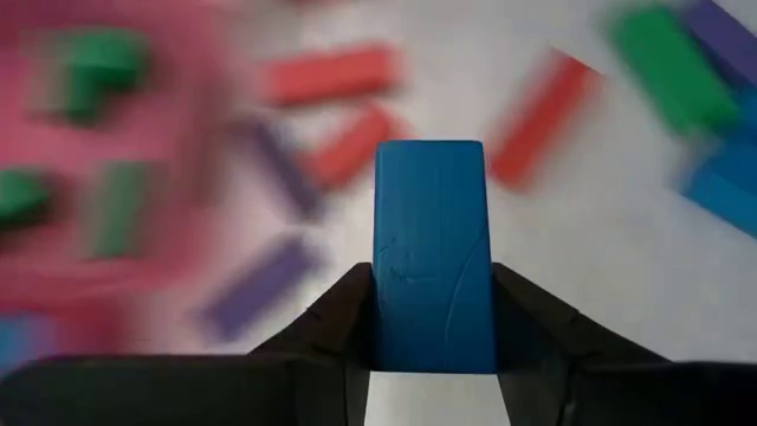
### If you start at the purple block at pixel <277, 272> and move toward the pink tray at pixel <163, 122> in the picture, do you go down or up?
up

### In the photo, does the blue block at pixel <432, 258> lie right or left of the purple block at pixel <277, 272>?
right

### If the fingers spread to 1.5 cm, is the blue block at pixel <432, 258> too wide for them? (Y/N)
Y.

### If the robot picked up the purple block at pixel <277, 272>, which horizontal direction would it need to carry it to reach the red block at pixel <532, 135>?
right

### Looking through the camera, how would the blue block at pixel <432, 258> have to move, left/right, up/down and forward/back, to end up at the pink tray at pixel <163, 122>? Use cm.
left by 16.4, then up by 7.6, then forward by 17.3

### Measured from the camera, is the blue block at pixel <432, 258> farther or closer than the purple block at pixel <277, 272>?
closer

